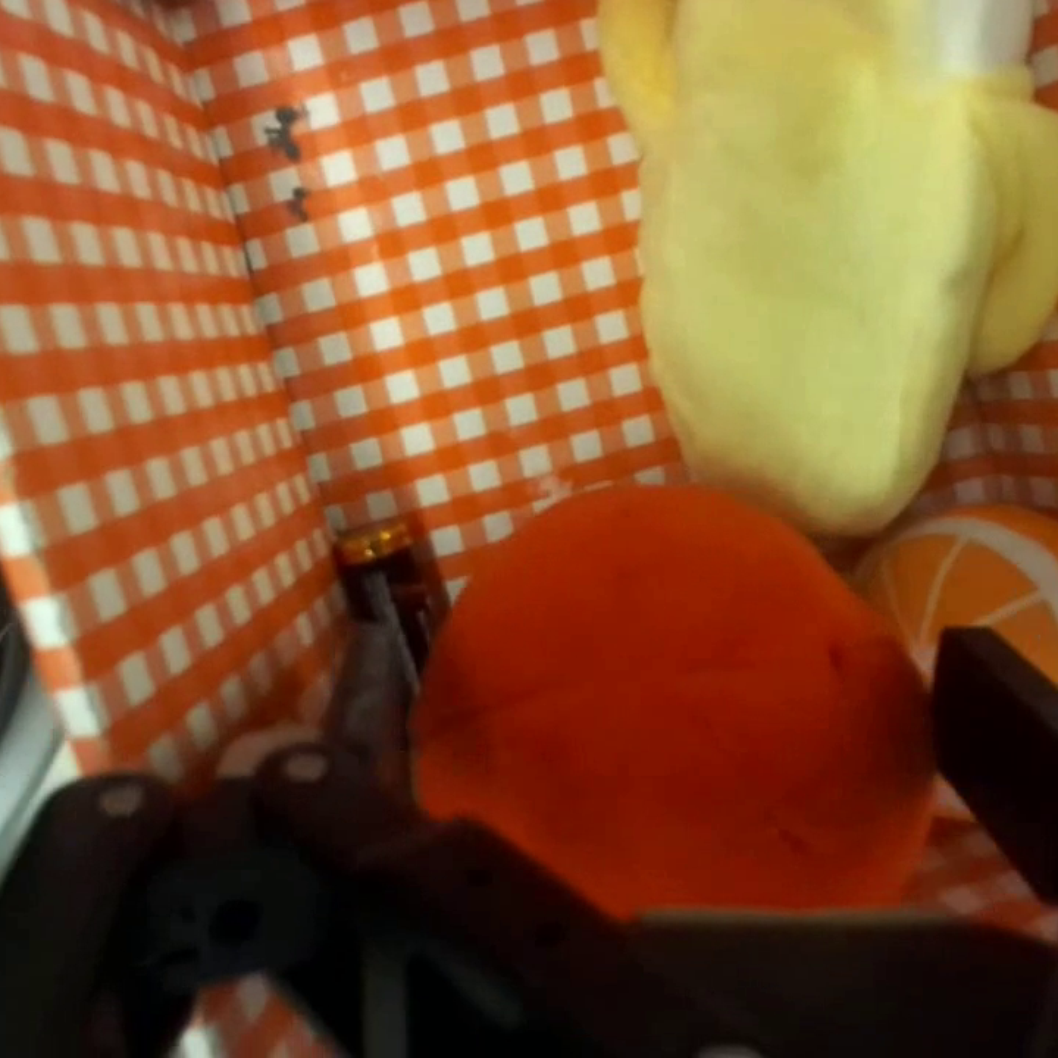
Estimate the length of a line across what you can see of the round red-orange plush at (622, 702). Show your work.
True span: about 7.6 cm
Opposite edges: (418, 710), (924, 691)
Span in the image = sqrt((924 - 418)^2 + (710 - 691)^2) = 506 px
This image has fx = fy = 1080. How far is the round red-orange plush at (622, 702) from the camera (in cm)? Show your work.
Depth = focal length * true span / span in the image = 1080 * 7.6 / 506 = 16.2 cm
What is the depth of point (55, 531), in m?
0.110
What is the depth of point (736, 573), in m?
0.161
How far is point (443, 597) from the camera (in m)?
0.216
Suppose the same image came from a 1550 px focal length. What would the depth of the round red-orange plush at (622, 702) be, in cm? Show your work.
Depth = focal length * true span / span in the image = 1550 * 7.6 / 506 = 23.3 cm
